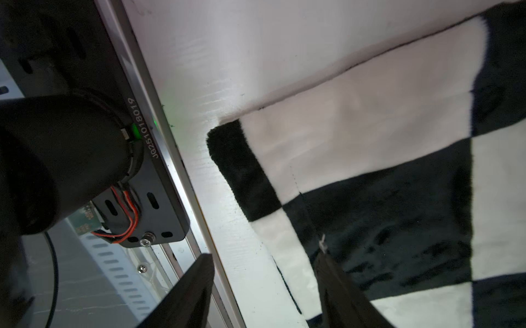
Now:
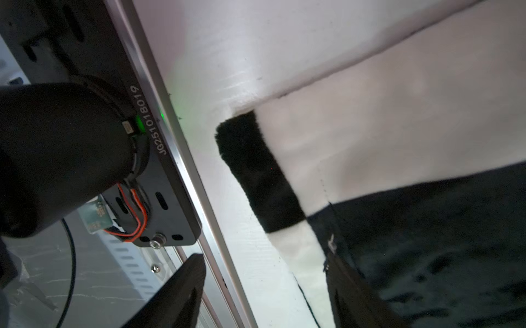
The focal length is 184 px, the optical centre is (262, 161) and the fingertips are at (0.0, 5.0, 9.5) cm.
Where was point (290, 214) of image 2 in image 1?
[269, 203]
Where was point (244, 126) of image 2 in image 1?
[231, 132]
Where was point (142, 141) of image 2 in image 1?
[138, 146]
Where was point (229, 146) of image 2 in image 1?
[218, 148]
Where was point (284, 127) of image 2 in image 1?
[263, 133]
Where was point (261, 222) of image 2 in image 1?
[245, 212]
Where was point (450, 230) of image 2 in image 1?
[387, 208]
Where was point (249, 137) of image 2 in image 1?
[235, 140]
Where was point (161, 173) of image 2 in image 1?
[154, 174]
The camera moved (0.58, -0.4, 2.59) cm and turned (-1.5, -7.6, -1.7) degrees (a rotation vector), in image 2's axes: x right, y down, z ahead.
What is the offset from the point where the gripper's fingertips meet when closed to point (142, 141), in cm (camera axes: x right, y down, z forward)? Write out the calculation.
Match in image 1: (138, 146)
Lens distortion: small
With the camera's turn undone = (138, 146) rotated by (1.5, 7.6, 1.7) degrees = (171, 139)
Parallax in x = 171 - 142 = 29 px
Pixels from centre = 171 - 262 = -91 px
Depth = (focal length · move right - pixels from centre · move ahead) / parallax = (184 · 0.58 - (-91) · 2.59) / 29 = (106.72 - (-235.69)) / 29 = 342.41 / 29 = 11.8 cm
Right of the camera = (x - centre x) · depth / focal length = (142 - 262) · 11.8 / 184 = -7.7 cm
Down from the camera = (y - centre y) · depth / focal length = (141 - 161) · 11.8 / 184 = -1.3 cm
From the fingertips = (right, down, depth) - fingertips = (-7.7, -1.3, 11.8) - (0.0, 5.0, 9.5) = (-7.7, -6.3, 2.3) cm
Between the fingers? no
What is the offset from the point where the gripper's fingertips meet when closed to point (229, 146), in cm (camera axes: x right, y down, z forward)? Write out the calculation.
Match in image 1: (218, 148)
Lens distortion: small
With the camera's turn undone = (218, 148) rotated by (1.5, 7.6, 1.7) degrees = (244, 143)
Parallax in x = 244 - 229 = 15 px
Pixels from centre = 244 - 262 = -18 px
Depth = (focal length · move right - pixels from centre · move ahead) / parallax = (184 · 0.58 - (-18) · 2.59) / 15 = (106.72 - (-46.62)) / 15 = 153.34 / 15 = 10.2 cm
Right of the camera = (x - centre x) · depth / focal length = (229 - 262) · 10.2 / 184 = -1.8 cm
Down from the camera = (y - centre y) · depth / focal length = (146 - 161) · 10.2 / 184 = -0.8 cm
From the fingertips = (right, down, depth) - fingertips = (-1.8, -0.8, 10.2) - (0.0, 5.0, 9.5) = (-1.8, -5.8, 0.7) cm
Between the fingers? no
